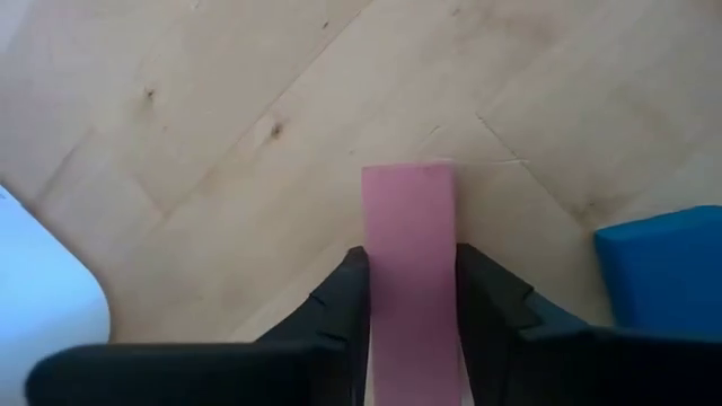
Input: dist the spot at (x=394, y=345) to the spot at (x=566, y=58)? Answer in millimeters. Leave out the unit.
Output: 88
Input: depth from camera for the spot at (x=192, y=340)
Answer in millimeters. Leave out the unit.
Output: 128
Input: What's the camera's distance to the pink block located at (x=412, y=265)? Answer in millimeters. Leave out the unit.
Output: 96
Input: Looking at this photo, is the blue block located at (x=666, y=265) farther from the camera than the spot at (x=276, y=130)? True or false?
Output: false
